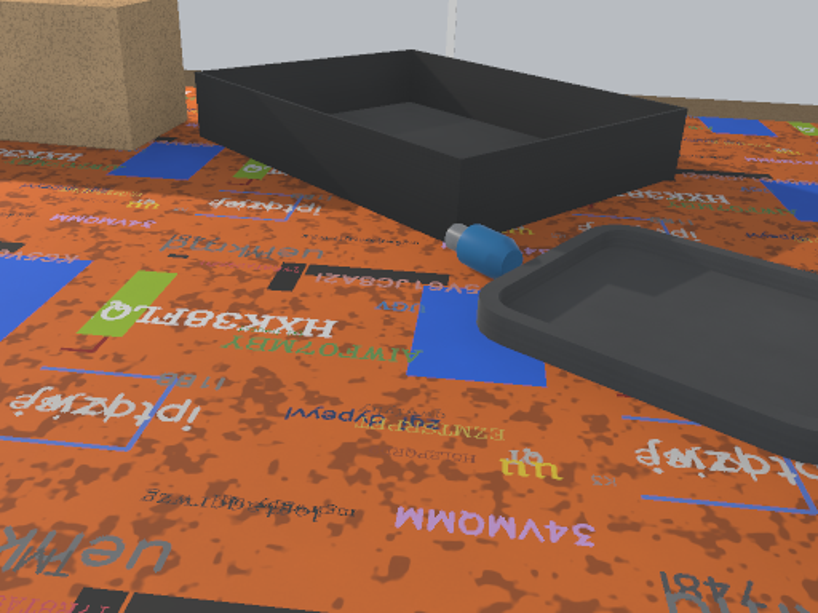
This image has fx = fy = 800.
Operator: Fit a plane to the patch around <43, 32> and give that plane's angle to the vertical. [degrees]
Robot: 0°.
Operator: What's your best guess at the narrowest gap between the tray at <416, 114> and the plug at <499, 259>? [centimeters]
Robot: 0.6 cm.
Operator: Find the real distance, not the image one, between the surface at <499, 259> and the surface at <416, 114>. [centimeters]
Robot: 31.4 cm.
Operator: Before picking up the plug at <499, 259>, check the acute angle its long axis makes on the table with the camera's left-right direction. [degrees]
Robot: 52°.
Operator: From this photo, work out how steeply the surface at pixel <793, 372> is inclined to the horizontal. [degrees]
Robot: 0°.
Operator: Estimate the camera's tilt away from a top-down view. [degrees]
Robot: 64°.
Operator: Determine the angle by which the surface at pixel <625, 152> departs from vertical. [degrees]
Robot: 0°.
